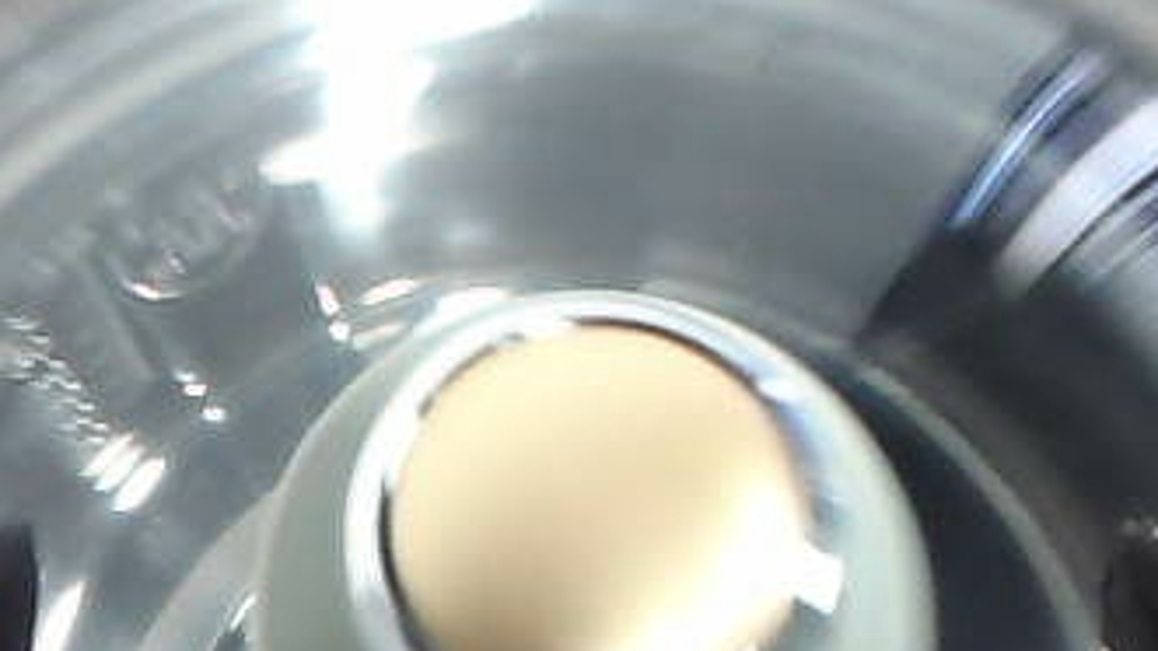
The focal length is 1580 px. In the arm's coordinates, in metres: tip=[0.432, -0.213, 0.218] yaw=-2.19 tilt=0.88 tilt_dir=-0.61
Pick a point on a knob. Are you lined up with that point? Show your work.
Knob: pixel (606, 614)
Where the gripper would land, going straight down: (579, 620)
Gap right in the picture ≈ 0.002 m
Gap up in the picture ≈ 0.000 m
Picture right, in the arm's axes = (cos(yaw), sin(yaw)) = (cos(-2.19), sin(-2.19)) = (-0.580, -0.814)
Picture up, in the arm's axes = (-sin(yaw), cos(yaw)) = (0.814, -0.580)
Move = gap right * picture right + gap up * picture up = 0.002 * (-0.580, -0.814) + 0.000 * (0.814, -0.580) = (-0.001, -0.002) m
Target = tip + move = (0.432, -0.213) + (-0.001, -0.002) = (0.431, -0.215) m
Distance to move = sqrt((-0.001)^2 + (-0.002)^2) = 0.002 m
Lined up (within 0.02 m)? 0.002 < 0.02, so yes
